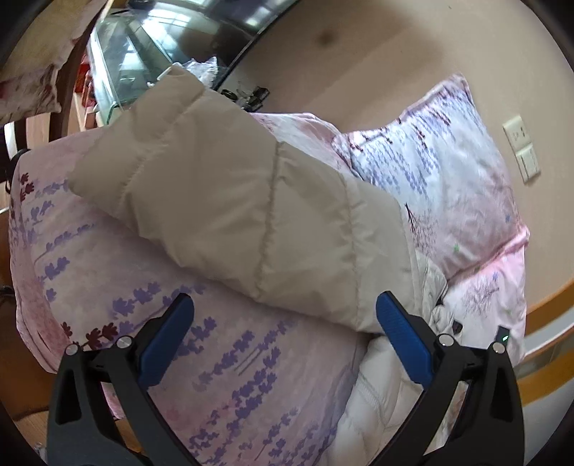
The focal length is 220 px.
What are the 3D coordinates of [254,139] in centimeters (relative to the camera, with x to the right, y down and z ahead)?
(-2.8, -8.1, 17.2)

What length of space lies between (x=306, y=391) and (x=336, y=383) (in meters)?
0.039

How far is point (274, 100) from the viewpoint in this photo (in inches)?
23.50

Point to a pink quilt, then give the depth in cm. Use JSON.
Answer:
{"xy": [118, 287], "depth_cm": 8.9}

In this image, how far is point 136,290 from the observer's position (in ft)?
0.314

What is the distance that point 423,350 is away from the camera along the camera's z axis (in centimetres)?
6.4

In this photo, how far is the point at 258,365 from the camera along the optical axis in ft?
0.411

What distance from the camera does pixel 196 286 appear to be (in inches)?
4.84

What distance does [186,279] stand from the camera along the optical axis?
12.0 centimetres

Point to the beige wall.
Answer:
(377, 43)

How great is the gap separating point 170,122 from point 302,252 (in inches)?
4.94

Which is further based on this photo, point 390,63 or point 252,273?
point 390,63

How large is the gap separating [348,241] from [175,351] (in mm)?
171

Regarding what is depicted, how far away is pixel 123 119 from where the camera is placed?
88 mm

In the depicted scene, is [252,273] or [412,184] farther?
[412,184]

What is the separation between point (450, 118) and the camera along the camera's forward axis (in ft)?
1.160

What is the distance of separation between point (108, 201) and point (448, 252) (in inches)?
22.77

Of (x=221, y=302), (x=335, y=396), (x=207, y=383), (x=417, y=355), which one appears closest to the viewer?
(x=417, y=355)

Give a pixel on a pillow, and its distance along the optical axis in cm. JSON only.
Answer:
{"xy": [441, 172], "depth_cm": 37.9}

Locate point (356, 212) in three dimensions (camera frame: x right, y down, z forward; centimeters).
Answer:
(7.7, -2.6, 23.6)
